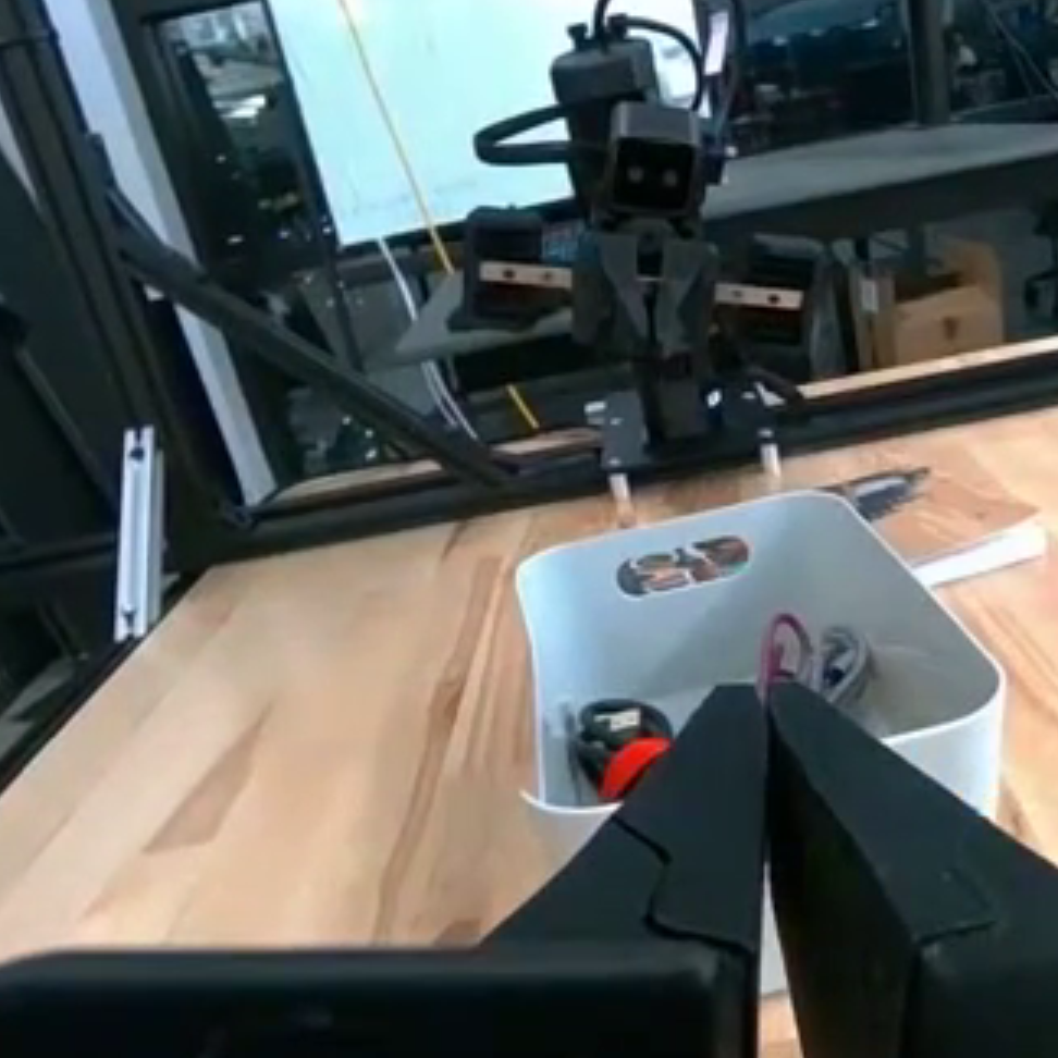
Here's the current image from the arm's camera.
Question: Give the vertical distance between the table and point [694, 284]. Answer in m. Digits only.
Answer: 0.155

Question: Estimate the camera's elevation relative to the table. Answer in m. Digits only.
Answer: 0.248

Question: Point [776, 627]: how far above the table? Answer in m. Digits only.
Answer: 0.030

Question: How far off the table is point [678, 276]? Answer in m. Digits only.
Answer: 0.158

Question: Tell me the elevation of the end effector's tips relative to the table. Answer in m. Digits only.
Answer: 0.187

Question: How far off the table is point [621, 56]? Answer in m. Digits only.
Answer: 0.267

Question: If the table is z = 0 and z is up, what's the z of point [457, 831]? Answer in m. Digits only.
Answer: 0.000

